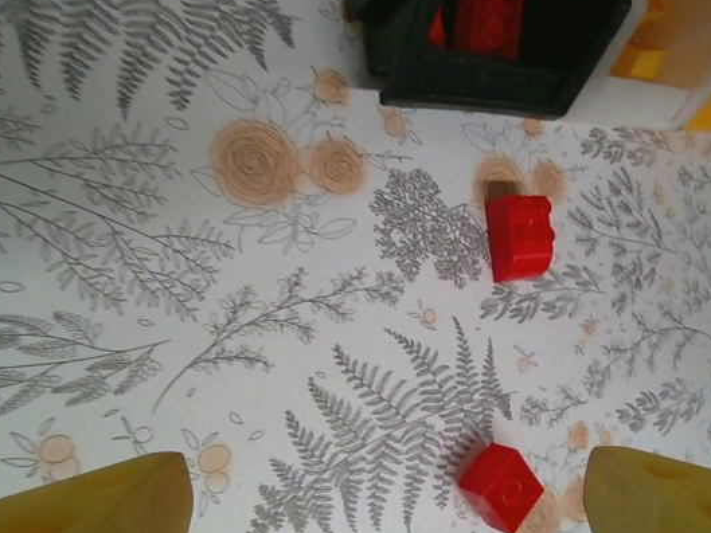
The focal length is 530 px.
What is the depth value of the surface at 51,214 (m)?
about 0.201 m

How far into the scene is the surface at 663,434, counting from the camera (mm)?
about 359 mm

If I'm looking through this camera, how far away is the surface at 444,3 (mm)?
about 292 mm

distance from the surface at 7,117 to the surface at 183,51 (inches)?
about 2.9 in

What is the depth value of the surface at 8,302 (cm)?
about 19.1 cm

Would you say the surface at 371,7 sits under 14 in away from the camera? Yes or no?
yes

